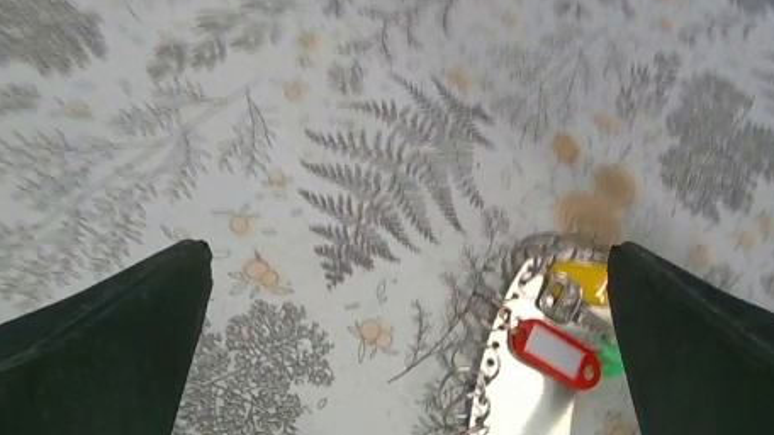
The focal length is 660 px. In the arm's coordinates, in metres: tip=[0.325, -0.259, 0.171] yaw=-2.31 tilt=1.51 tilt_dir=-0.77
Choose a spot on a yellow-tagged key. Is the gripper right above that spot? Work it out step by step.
Yellow-tagged key: at (589, 274)
Where the gripper would land: (274, 431)
Gap right in the picture: about 0.154 m
Gap up in the picture: about 0.090 m
Picture right, in the arm's axes = (cos(yaw), sin(yaw)) = (cos(-2.31), sin(-2.31)) = (-0.674, -0.739)
Picture up, in the arm's axes = (-sin(yaw), cos(yaw)) = (0.739, -0.674)
Move = gap right * picture right + gap up * picture up = 0.154 * (-0.674, -0.739) + 0.090 * (0.739, -0.674) = (-0.037, -0.174) m
New position = tip + move = (0.325, -0.259) + (-0.037, -0.174) = (0.288, -0.433) m
Distance to move = sqrt((-0.037)^2 + (-0.174)^2) = 0.178 m
Lined up (within 0.02 m)? 0.178 >= 0.02, so no
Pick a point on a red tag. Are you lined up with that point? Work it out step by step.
Red tag: at (544, 349)
Where the gripper would land: (274, 431)
Gap right in the picture: about 0.124 m
Gap up in the picture: about 0.047 m
Picture right, in the arm's axes = (cos(yaw), sin(yaw)) = (cos(-2.31), sin(-2.31)) = (-0.674, -0.739)
Picture up, in the arm's axes = (-sin(yaw), cos(yaw)) = (0.739, -0.674)
Move = gap right * picture right + gap up * picture up = 0.124 * (-0.674, -0.739) + 0.047 * (0.739, -0.674) = (-0.049, -0.123) m
New position = tip + move = (0.325, -0.259) + (-0.049, -0.123) = (0.276, -0.382) m
Distance to move = sqrt((-0.049)^2 + (-0.123)^2) = 0.132 m
Lined up (within 0.02 m)? 0.132 >= 0.02, so no
